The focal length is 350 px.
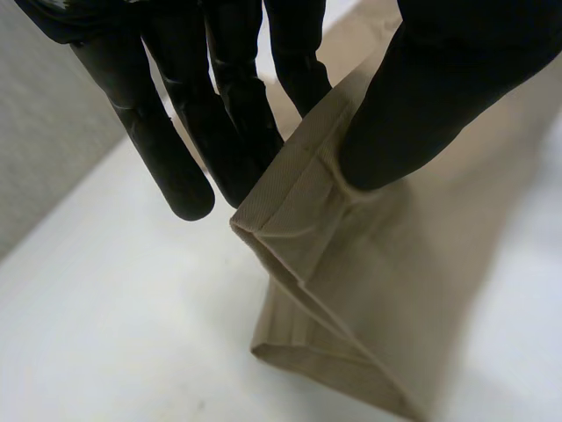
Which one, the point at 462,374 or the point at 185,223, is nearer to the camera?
the point at 462,374

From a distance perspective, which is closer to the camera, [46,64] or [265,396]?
[265,396]

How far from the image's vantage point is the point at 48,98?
627 millimetres

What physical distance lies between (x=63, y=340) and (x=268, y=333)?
258 millimetres

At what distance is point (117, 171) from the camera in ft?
2.043

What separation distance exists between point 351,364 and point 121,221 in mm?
391

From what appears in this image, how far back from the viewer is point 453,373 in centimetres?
18.3

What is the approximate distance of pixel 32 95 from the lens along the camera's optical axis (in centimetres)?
60.9

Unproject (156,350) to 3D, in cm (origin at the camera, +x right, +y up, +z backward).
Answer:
(-10.8, -11.7, -29.5)

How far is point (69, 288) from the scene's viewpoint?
432 millimetres

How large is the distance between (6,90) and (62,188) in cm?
18.9

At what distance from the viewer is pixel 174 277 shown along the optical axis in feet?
1.139

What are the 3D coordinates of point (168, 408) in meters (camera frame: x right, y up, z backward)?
(-0.084, -0.144, -0.254)

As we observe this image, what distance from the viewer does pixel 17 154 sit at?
61.4 cm

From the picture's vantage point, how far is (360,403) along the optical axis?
7.67 inches

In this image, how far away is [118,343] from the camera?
0.324 metres

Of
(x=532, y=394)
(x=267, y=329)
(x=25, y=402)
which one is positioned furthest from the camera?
(x=25, y=402)

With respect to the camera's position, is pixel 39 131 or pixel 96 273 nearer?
pixel 96 273

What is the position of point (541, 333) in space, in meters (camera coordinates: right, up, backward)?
(0.132, -0.061, -0.174)

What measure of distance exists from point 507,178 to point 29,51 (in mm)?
741

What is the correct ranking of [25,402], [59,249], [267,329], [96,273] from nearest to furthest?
1. [267,329]
2. [25,402]
3. [96,273]
4. [59,249]

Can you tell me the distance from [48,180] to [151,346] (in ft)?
1.702

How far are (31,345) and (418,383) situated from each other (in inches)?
16.66
